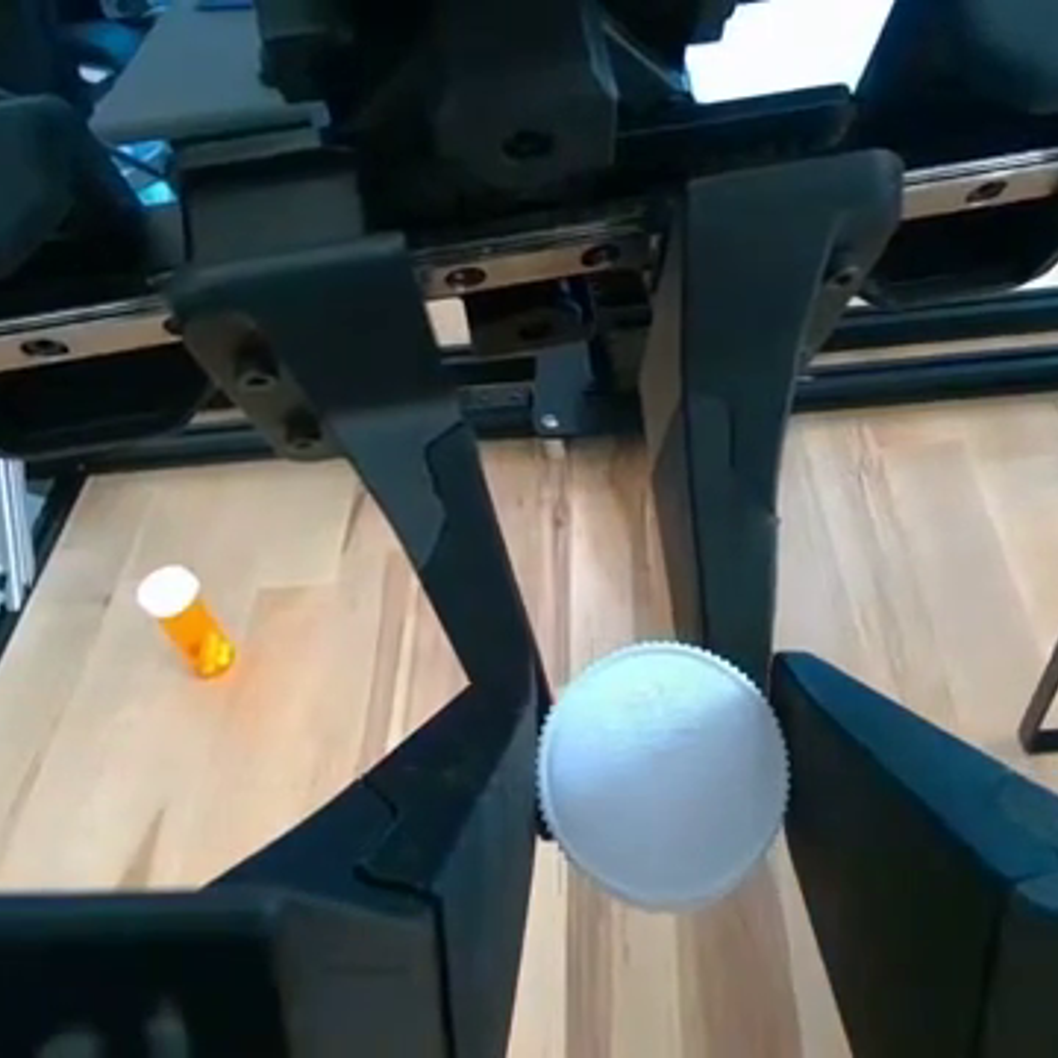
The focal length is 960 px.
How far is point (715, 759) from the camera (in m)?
0.096
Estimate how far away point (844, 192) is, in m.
0.120
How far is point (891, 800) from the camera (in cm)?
7.3
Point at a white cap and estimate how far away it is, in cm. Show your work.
Location: (659, 739)
Endpoints: (662, 645), (662, 909)
Apparent size = 909 − 645 = 264 px
Actual size ≈ 2.6 cm
Depth = focal length × actual size / apparent size = 960 × 2.6 / 264 = 9.5 cm
